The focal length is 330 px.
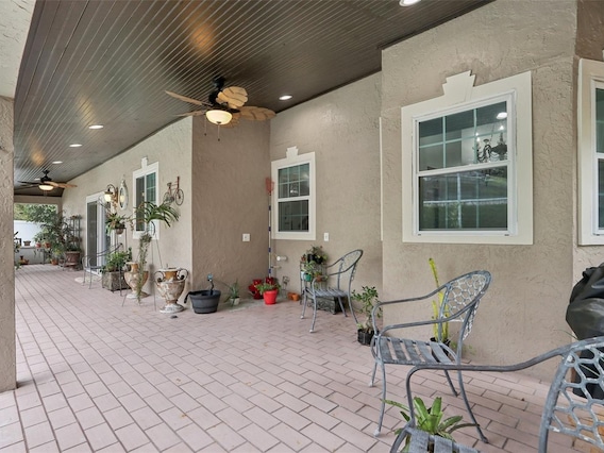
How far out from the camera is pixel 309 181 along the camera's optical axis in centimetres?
508

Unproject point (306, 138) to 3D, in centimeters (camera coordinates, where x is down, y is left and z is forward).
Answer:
(-136, -7, 512)

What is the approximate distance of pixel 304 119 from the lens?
5129mm

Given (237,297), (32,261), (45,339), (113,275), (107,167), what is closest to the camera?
(45,339)

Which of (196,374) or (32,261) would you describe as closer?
(196,374)

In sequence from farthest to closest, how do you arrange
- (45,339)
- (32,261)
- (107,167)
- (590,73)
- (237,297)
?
(32,261), (107,167), (237,297), (45,339), (590,73)

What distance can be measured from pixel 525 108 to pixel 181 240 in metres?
4.67

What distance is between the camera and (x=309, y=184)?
5.08 meters

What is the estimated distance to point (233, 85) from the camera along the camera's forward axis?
4.16m

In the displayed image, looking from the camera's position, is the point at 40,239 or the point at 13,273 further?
the point at 40,239

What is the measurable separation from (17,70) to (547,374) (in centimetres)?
450

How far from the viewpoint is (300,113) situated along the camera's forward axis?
519cm

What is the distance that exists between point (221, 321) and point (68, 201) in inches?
439

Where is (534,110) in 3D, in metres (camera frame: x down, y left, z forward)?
(-0.90, -1.79, 2.55)

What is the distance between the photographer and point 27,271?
9.76 meters

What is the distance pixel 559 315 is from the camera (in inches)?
96.0

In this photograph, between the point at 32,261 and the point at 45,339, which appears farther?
the point at 32,261

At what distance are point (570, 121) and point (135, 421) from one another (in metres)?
3.62

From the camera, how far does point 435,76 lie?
310 cm

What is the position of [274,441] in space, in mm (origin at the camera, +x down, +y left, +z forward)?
(1222, 155, 1874)

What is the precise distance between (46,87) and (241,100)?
2565 millimetres

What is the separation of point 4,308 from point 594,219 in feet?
14.9

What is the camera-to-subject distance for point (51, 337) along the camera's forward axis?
3741 mm
